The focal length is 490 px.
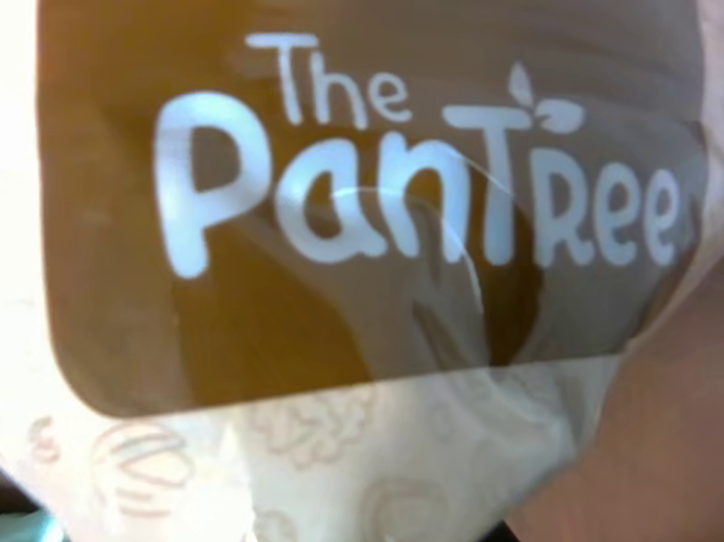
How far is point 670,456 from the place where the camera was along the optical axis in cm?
20.6

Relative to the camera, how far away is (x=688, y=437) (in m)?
0.204

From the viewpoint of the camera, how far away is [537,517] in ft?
0.674

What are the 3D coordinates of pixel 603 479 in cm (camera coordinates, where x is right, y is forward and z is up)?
(9.6, 20.4, -8.4)

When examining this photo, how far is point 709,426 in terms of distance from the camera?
8.02 inches

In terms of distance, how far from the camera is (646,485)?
0.209 meters

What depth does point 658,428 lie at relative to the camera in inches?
7.88

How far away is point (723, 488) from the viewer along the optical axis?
0.704 feet

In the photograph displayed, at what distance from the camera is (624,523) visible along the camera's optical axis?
21.3cm

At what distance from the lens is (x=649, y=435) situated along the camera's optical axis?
0.201 meters
